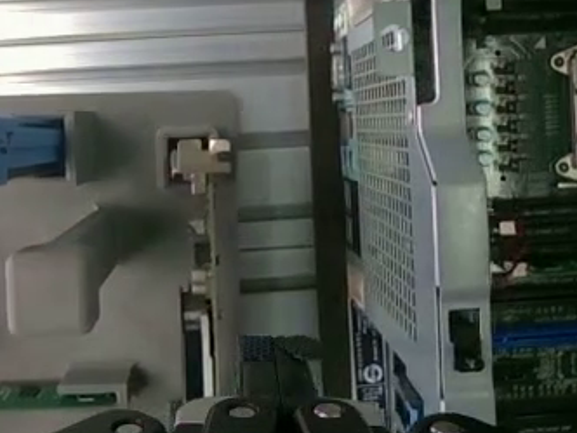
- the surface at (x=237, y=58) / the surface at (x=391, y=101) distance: 140 millimetres
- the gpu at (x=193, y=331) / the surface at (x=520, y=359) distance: 187 millimetres
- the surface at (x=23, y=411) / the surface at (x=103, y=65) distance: 193 millimetres
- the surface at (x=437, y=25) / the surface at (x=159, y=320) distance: 230 millimetres
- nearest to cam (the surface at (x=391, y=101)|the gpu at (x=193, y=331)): The surface at (x=391, y=101)
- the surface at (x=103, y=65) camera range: 362 millimetres
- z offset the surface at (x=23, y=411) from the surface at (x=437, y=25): 152 millimetres
